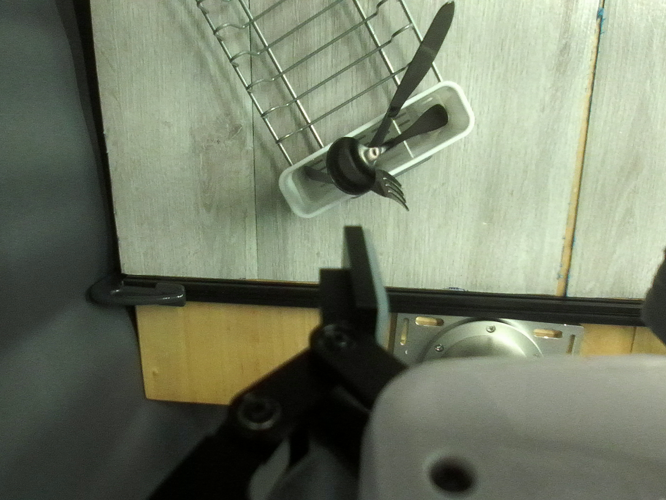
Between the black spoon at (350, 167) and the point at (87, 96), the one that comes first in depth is the black spoon at (350, 167).
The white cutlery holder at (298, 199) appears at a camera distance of 41.9 cm.
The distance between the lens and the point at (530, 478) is 6.5 cm.
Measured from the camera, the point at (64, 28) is 48.2 cm away.
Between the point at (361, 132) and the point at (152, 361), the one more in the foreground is the point at (361, 132).
